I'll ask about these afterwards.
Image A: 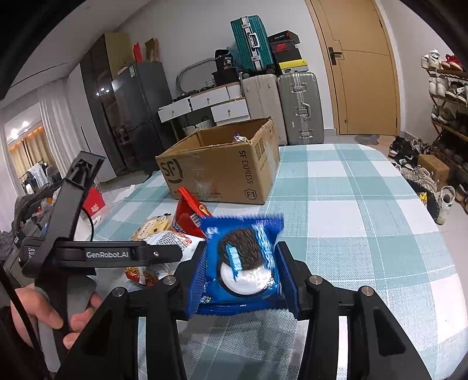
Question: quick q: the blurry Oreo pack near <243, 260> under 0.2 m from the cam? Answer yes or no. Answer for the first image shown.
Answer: Yes

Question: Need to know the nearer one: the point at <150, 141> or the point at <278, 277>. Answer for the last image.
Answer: point at <278, 277>

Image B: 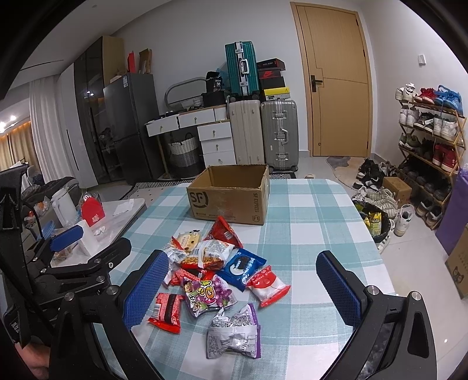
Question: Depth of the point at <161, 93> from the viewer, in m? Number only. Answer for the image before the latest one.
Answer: 2.16

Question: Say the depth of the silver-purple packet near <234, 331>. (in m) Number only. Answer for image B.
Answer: 0.20

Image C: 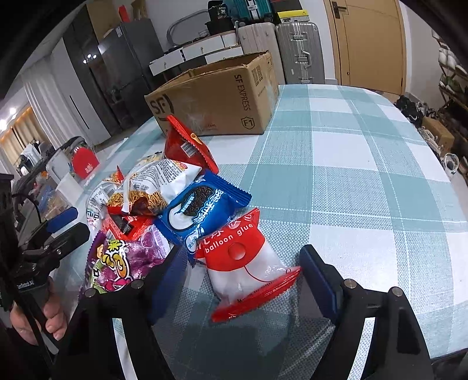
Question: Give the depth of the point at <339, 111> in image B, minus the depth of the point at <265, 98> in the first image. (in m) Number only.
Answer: 0.97

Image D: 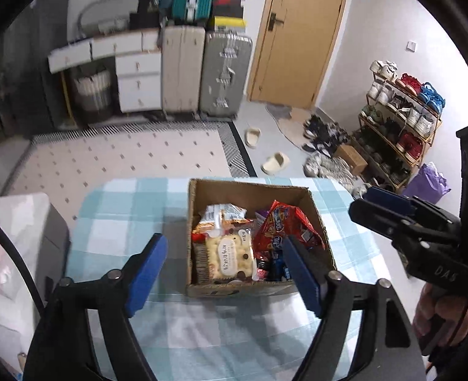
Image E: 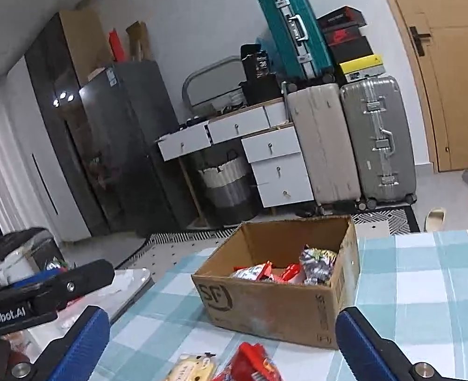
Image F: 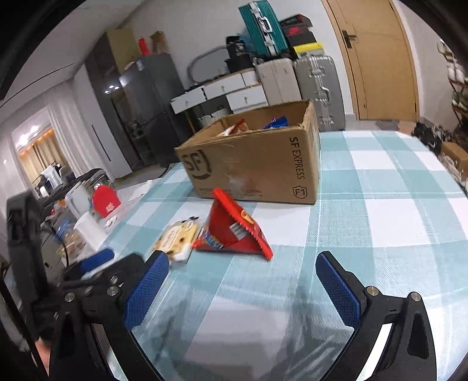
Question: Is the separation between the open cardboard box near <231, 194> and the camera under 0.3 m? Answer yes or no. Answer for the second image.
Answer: No

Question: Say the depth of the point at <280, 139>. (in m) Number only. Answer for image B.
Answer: 2.26

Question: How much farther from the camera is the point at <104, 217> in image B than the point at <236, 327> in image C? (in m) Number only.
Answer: 0.72

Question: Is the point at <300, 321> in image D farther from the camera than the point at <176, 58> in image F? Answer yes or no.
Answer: No

